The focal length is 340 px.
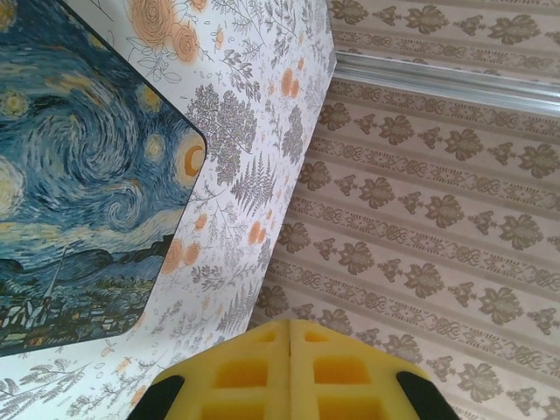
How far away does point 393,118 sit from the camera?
0.724m

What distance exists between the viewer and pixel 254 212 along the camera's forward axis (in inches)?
20.89

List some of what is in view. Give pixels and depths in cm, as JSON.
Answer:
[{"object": "box", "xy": [78, 193], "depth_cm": 14.0}]

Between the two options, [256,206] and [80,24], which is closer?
[80,24]

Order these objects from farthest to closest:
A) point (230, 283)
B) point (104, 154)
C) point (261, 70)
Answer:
point (230, 283), point (261, 70), point (104, 154)

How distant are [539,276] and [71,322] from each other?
72.0 centimetres

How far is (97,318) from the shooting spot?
17.3 centimetres

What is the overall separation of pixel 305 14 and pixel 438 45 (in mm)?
286

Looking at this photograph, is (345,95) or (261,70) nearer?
(261,70)

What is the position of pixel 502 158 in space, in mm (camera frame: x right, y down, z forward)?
(427, -101, 656)

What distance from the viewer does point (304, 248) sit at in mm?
718

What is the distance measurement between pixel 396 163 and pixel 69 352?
633 millimetres

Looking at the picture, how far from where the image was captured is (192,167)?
211mm

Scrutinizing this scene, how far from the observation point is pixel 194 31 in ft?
0.941

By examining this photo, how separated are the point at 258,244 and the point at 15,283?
1.556ft

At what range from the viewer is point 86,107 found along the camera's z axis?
13.2 cm

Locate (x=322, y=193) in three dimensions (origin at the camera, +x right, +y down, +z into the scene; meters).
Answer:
(0.084, -0.036, 0.731)

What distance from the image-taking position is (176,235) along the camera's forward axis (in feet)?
1.154
